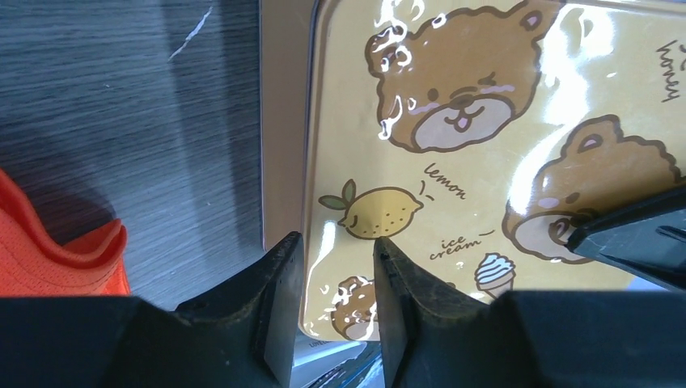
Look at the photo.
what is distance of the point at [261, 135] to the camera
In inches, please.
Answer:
Its depth is about 7.0 inches.
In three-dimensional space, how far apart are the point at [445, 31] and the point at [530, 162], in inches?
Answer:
Looks like 2.6 inches.
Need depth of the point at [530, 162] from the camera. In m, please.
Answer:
The camera is 0.141 metres from the point at [530, 162].
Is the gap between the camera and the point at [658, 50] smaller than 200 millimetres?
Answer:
Yes
